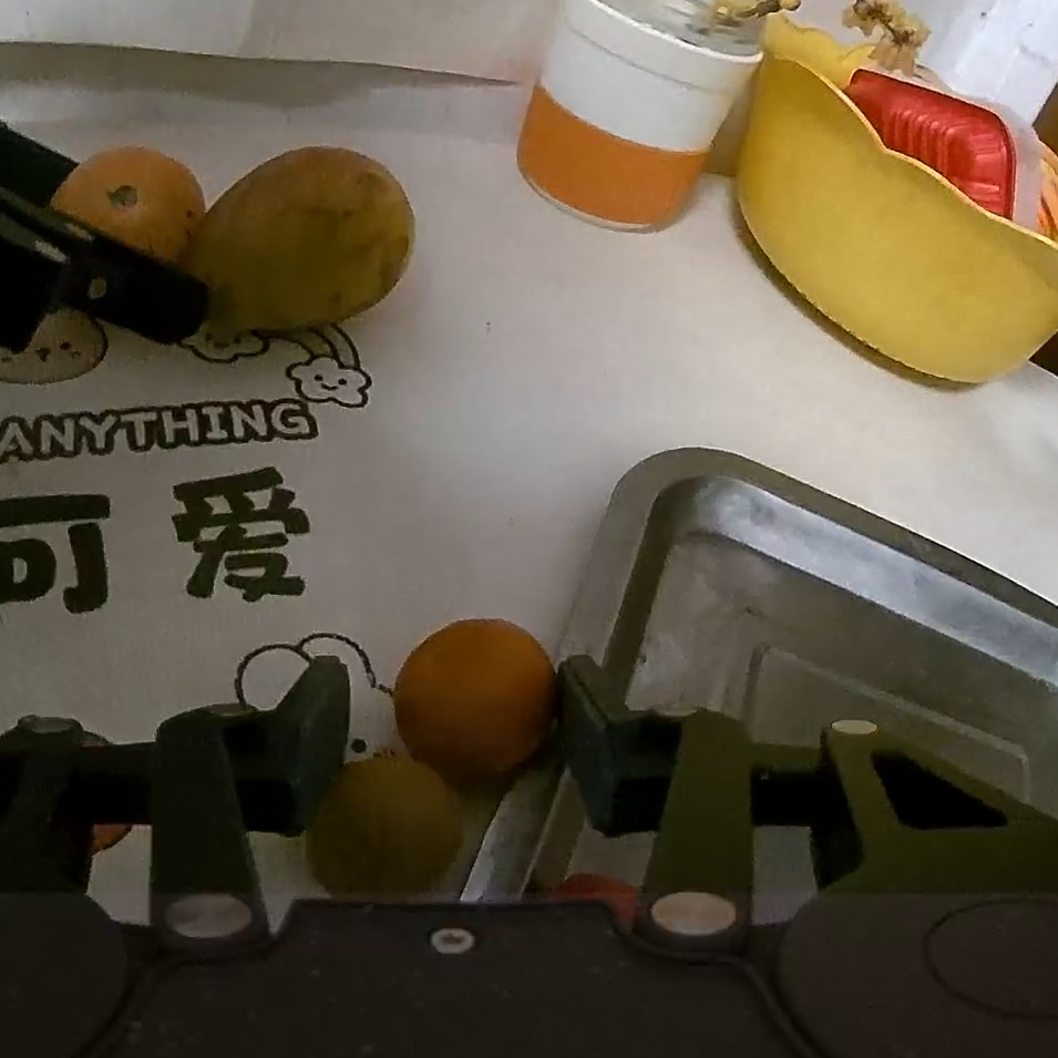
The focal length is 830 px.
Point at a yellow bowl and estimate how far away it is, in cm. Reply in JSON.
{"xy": [956, 291], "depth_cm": 27.2}
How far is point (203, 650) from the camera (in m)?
0.17
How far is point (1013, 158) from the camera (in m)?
0.24
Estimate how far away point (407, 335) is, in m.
0.26
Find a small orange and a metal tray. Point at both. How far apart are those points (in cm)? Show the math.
Small orange: at (476, 691), depth ≈ 15.0 cm
Metal tray: at (741, 592), depth ≈ 22.0 cm
Offset across the image ≈ 7.7 cm
Depth offset = 22.0 - 15.0 = 7.0 cm
Straight-line distance = √(offset across the image² + depth offset²) = √(7.7² + 7.0²) = 10.4 cm
